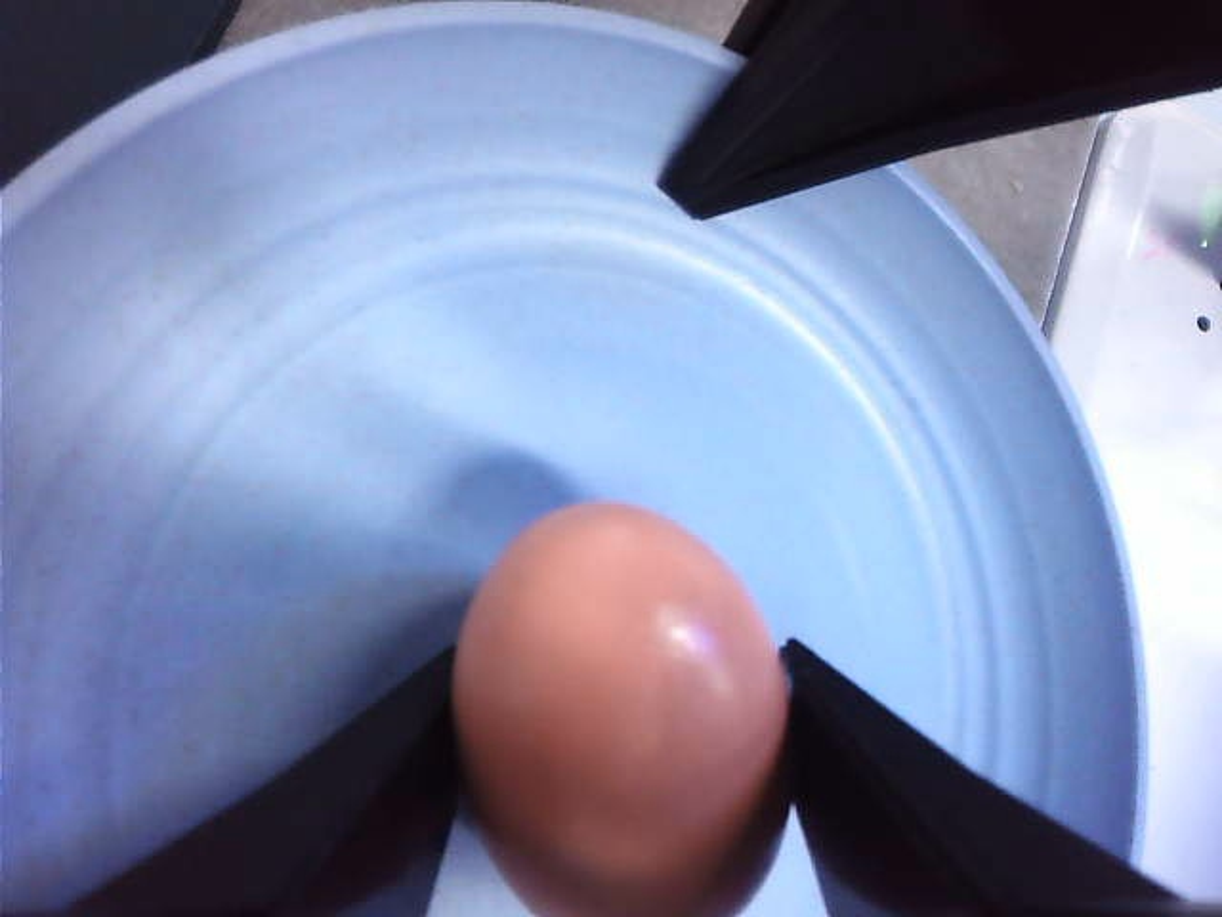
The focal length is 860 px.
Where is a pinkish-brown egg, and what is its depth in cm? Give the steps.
Position in the image: (621, 692)
Edges: (455, 710), (785, 710)
Apparent size = 785 - 455 = 330 px
True size ≈ 4.0 cm
Distance from the camera = focal length × true size / apparent size = 860 × 4.0 / 330 = 10.4 cm
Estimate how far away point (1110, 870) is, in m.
0.071
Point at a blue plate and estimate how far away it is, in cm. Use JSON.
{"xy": [363, 300], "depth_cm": 13.0}
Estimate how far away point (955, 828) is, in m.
0.077
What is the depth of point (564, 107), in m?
0.130
